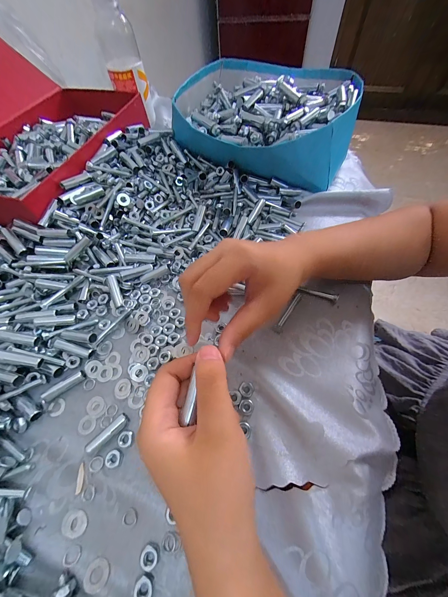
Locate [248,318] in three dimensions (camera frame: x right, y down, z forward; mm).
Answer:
(19, 15, 175)

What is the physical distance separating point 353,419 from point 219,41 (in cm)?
218.8

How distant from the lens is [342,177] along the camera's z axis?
1.284 ft

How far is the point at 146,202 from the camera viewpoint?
13.02 inches

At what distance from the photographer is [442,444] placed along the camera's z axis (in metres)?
0.250

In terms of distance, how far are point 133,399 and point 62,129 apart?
446 millimetres

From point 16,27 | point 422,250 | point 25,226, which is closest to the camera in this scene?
point 422,250

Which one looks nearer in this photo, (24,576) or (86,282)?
(24,576)

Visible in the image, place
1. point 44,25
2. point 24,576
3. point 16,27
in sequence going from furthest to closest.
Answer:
point 44,25, point 16,27, point 24,576

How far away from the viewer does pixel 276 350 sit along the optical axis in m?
0.244

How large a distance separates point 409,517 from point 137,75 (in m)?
0.776

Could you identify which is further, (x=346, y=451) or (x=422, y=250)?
(x=422, y=250)

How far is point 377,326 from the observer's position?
426 mm

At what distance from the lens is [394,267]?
26.7cm

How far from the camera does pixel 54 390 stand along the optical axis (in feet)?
0.753

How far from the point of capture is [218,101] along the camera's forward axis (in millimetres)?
353

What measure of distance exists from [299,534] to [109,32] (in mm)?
713

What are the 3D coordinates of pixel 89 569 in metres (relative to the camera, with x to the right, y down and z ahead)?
(-0.098, 0.196, 0.168)

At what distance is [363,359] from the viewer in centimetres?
23.9

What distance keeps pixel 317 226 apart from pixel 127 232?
0.274 m

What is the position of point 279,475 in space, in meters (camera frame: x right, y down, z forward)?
(0.045, 0.144, 0.189)

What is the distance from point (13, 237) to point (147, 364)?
23.9 cm

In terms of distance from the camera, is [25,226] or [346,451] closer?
[346,451]
